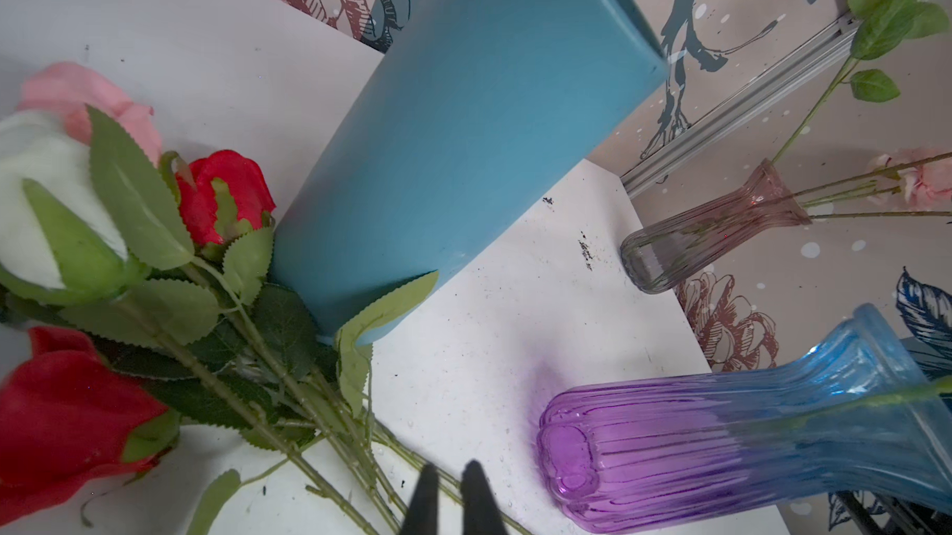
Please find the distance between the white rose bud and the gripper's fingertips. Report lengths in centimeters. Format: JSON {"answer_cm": 14.5}
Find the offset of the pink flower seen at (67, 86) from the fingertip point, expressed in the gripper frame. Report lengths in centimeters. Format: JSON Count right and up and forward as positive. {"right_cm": -15.0, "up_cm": 8.9, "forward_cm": 9.7}
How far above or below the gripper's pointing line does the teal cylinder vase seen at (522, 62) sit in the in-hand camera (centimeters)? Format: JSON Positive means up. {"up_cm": 9.4}
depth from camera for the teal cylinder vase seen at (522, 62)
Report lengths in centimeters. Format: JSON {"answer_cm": 9.8}
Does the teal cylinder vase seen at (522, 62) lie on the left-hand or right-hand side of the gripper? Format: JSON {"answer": "right"}
